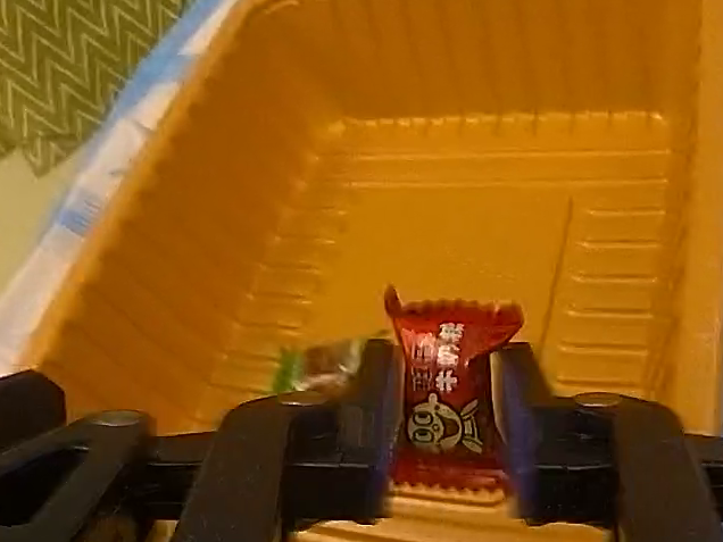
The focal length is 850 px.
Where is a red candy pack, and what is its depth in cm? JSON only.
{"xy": [450, 339], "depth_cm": 13.6}
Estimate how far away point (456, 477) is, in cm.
13.1
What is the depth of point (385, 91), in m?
0.380
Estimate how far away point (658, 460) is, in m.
0.082
